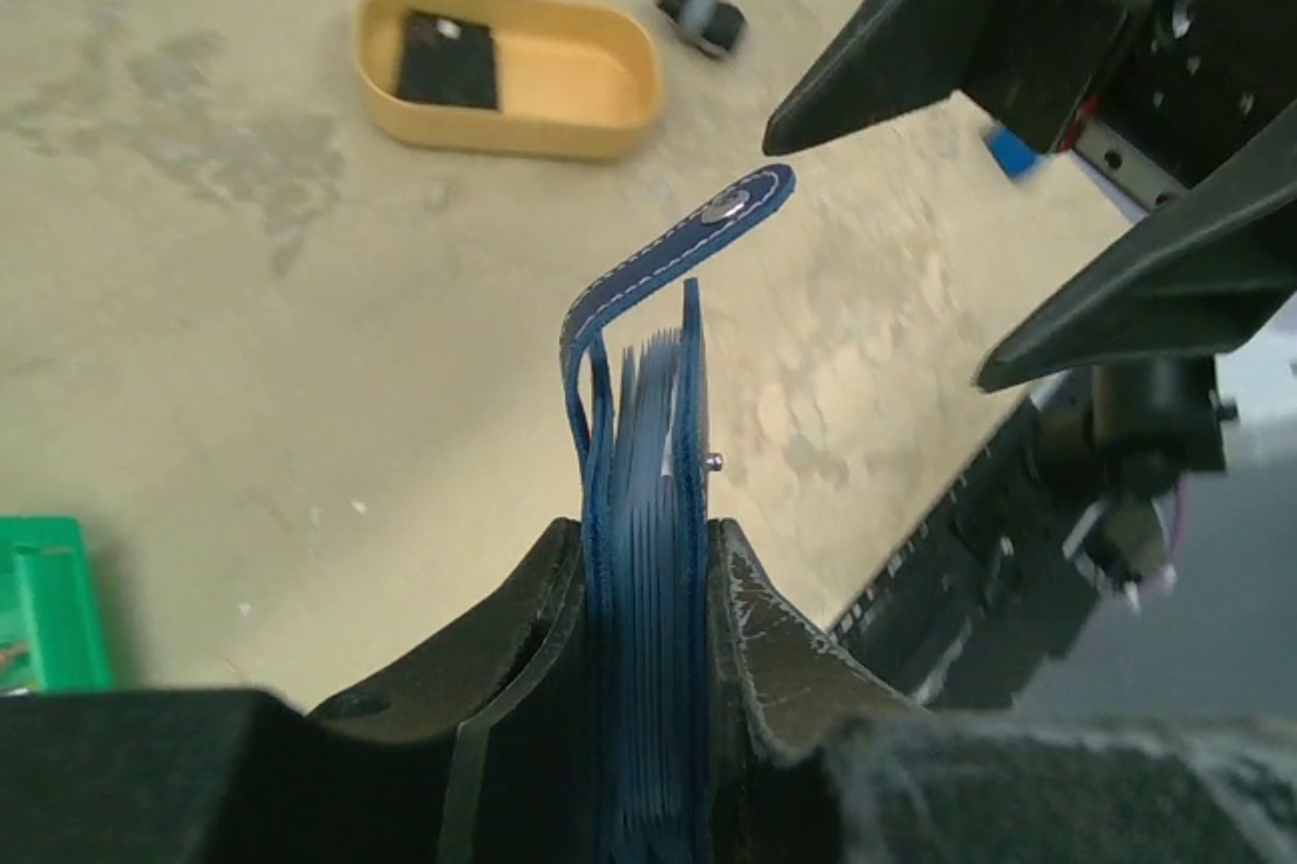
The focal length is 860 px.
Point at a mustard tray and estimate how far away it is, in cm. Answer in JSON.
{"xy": [510, 133], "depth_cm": 53.0}
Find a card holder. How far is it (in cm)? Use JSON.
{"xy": [646, 413], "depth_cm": 13.1}
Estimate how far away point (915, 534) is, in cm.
55.5
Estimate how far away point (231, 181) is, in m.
0.491
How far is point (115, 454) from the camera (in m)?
0.422
